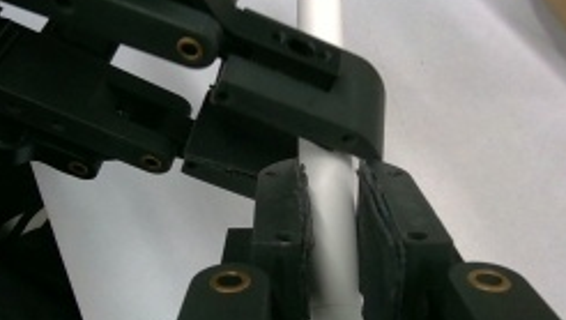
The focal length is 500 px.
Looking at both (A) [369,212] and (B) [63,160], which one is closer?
(A) [369,212]

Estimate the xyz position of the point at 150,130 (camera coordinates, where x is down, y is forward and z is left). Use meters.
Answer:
(-0.008, 0.131, 0.034)

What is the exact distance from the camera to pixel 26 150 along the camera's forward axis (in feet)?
0.431

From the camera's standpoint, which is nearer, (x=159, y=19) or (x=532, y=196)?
(x=159, y=19)

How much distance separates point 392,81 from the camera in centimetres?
21.1

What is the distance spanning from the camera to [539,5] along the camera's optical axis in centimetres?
20.5

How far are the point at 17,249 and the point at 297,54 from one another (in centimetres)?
28.2

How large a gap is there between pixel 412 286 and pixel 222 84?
0.181 ft

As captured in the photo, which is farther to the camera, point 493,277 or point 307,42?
point 307,42

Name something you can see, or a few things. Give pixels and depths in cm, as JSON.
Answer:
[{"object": "white tube", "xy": [327, 194], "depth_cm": 9.5}]

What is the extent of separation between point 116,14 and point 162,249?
0.138 m

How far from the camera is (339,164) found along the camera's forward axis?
0.098 metres

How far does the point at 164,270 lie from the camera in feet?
0.692

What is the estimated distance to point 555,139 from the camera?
0.185 metres

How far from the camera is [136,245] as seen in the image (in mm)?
219

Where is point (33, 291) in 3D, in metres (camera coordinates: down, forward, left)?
(0.074, 0.281, 0.141)

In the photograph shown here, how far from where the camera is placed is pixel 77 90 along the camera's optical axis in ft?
0.409

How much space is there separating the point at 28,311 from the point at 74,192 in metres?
0.082
